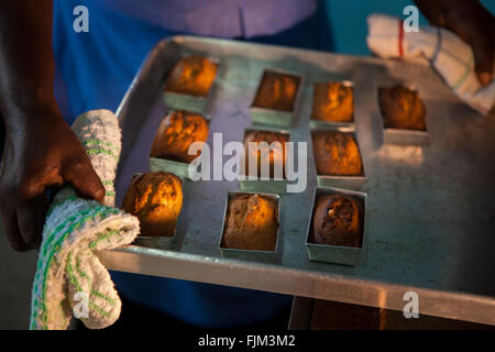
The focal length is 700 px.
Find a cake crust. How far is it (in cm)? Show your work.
Pixel: (155, 202)
Edge pixels: (153, 173), (157, 235)
Apparent span = sqrt((157 - 153)**2 + (235 - 173)**2) = 62 px
Physical span ~ 7.9 cm
Distance = focal length * physical span / apparent span = 700 * 7.9 / 62 = 89.2 cm
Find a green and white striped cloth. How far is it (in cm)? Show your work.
Pixel: (83, 238)
Edge pixels: (65, 328), (107, 110)
Apparent span = sqrt((107 - 65)**2 + (328 - 110)**2) = 222 px
Physical span ~ 24.1 cm
Distance = focal length * physical span / apparent span = 700 * 24.1 / 222 = 76.0 cm
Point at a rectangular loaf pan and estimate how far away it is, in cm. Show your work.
Pixel: (156, 239)
Edge pixels: (132, 176), (163, 249)
Apparent span = sqrt((163 - 132)**2 + (249 - 176)**2) = 79 px
Physical span ~ 9.6 cm
Distance = focal length * physical span / apparent span = 700 * 9.6 / 79 = 85.1 cm
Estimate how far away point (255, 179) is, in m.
0.930
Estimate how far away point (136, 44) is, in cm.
113.4
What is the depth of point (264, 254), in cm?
84.3
